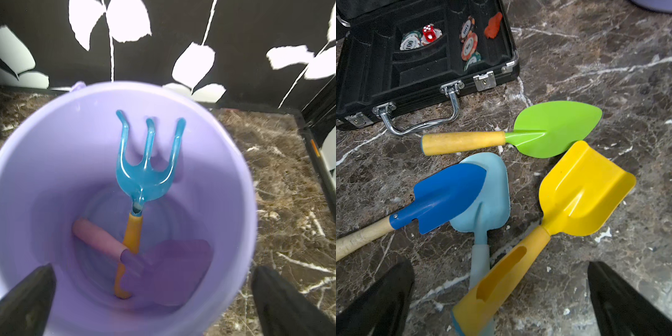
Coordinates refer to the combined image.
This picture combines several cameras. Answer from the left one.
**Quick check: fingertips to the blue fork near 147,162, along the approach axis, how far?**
Approx. 155 millimeters.

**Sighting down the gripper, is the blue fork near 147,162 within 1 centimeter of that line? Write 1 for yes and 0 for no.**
0

